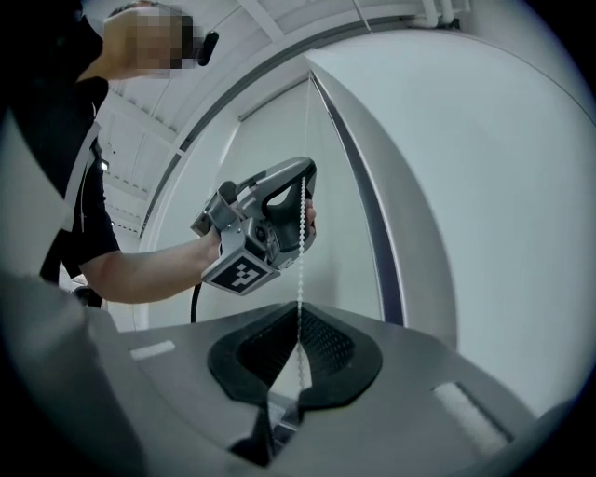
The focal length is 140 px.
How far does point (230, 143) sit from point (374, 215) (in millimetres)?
1120

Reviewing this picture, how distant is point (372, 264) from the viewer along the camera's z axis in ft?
0.908

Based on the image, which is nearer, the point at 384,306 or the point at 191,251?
the point at 191,251

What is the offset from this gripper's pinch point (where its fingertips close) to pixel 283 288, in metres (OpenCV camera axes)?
(-0.042, 0.084, 0.252)

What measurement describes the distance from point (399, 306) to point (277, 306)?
0.264 m

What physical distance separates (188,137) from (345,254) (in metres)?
2.139

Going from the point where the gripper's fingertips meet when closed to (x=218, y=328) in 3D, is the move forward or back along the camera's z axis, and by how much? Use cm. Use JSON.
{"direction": "back", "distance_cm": 4.9}

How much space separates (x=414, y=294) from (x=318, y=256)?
8.78 inches

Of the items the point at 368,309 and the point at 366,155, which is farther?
the point at 366,155

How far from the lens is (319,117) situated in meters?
0.495

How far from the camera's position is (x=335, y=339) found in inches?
2.67

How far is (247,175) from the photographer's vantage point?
598 mm

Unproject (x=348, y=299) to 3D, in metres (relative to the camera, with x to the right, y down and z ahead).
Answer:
(0.101, 0.135, 0.280)

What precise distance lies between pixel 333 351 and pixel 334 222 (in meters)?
0.300

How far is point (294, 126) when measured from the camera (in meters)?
0.555

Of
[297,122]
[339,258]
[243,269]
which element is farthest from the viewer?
[297,122]

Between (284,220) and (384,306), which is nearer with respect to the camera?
(284,220)

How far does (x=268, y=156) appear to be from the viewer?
0.565 metres

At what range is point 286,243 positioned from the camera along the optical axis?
180mm

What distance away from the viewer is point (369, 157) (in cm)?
33.7

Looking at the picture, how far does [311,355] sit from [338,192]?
0.355 m

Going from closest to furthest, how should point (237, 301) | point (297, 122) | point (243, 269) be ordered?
point (243, 269) → point (237, 301) → point (297, 122)

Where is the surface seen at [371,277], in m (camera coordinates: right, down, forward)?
(0.145, 0.085, 0.271)

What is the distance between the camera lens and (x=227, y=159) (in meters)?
0.792

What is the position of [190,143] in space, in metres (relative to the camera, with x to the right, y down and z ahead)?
(-1.401, -1.178, 1.287)

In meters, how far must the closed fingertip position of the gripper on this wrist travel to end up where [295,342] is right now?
0.033

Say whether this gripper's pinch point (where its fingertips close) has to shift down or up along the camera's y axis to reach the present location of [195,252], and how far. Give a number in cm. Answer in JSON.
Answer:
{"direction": "up", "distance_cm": 3.1}
